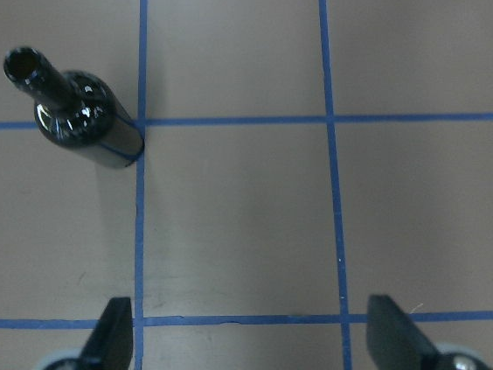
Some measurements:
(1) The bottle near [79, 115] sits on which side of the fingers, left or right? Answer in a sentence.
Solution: I'd say left.
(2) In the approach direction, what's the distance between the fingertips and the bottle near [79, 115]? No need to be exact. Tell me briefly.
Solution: 0.20 meters forward.
